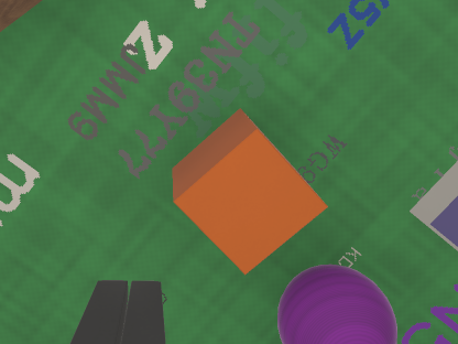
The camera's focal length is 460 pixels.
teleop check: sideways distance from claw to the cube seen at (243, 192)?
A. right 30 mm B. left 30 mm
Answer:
A
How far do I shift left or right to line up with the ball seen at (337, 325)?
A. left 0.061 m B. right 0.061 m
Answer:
B
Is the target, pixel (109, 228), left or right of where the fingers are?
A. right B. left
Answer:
B
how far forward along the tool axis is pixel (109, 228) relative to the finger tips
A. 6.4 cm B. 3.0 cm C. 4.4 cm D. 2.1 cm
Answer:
A
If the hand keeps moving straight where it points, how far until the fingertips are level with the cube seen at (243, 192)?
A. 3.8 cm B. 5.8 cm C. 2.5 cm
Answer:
A
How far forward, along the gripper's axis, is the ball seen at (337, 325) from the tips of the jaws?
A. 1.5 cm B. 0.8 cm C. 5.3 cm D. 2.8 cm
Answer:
D
